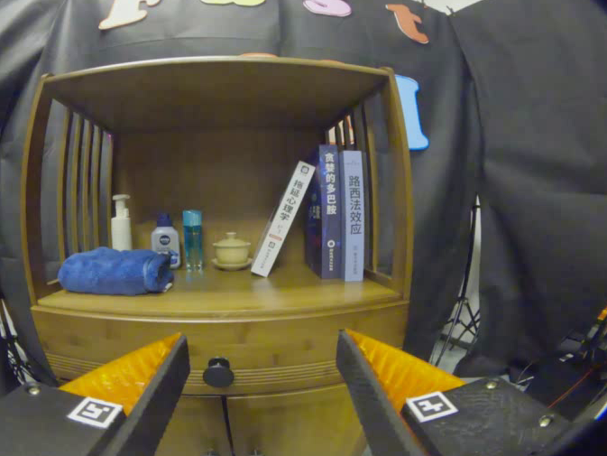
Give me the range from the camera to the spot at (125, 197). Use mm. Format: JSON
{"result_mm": 538}

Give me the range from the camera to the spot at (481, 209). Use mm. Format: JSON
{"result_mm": 1042}

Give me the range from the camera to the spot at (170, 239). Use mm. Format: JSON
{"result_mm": 586}

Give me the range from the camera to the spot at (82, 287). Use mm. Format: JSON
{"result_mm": 342}

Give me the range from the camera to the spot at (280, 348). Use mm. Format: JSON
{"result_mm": 352}

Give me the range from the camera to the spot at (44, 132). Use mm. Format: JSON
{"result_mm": 291}

